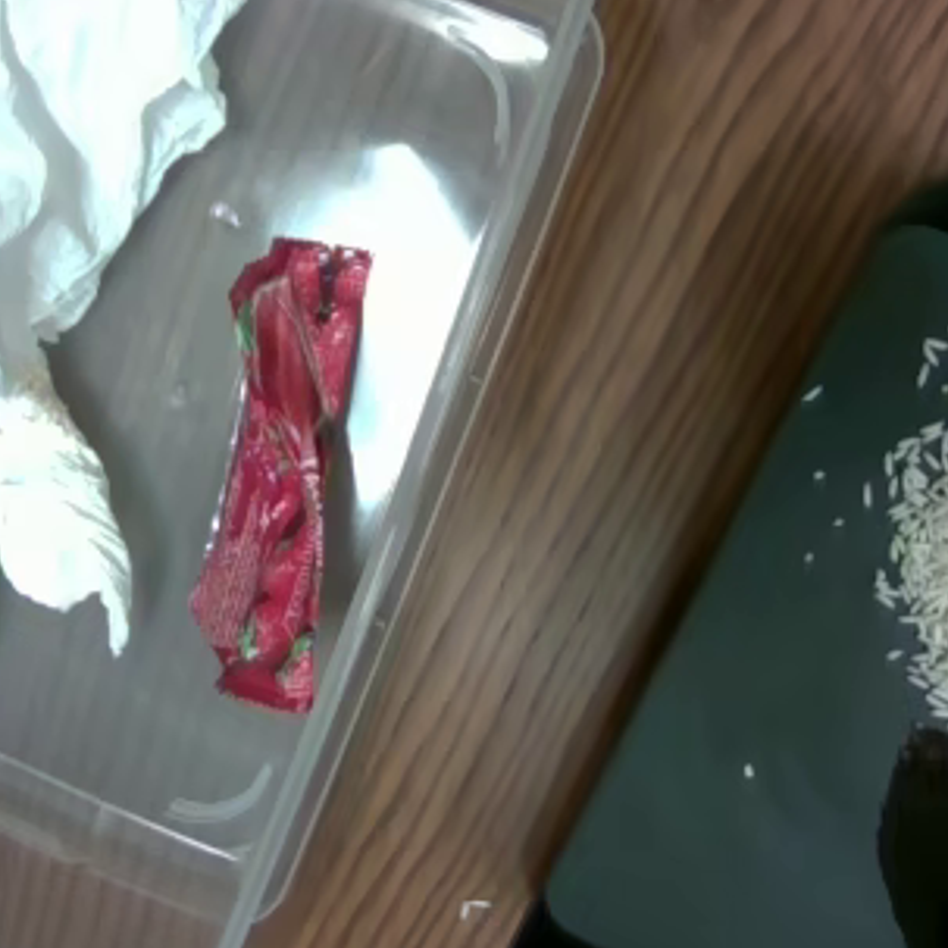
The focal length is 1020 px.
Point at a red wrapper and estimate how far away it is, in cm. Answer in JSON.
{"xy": [298, 289], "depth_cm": 30.7}
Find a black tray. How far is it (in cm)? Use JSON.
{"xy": [718, 871], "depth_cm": 32.0}
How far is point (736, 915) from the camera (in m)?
0.32
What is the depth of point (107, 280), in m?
0.34
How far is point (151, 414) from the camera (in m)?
0.34
